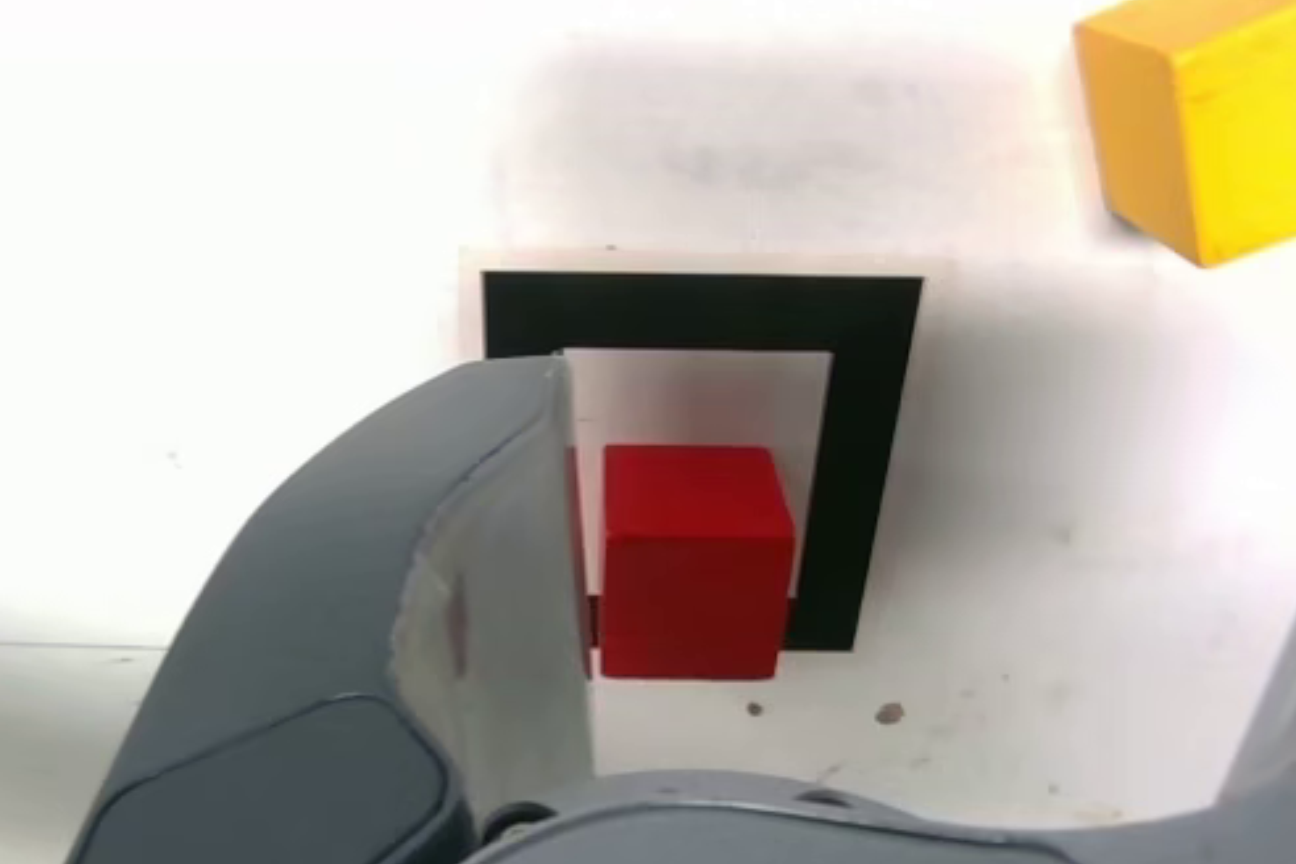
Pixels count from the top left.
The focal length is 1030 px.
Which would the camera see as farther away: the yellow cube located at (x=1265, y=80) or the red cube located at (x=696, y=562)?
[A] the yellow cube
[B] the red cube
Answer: B
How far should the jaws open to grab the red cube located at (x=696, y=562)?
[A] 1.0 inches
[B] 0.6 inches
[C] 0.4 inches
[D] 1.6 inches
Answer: D
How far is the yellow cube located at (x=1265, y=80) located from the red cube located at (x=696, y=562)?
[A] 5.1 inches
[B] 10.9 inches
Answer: A
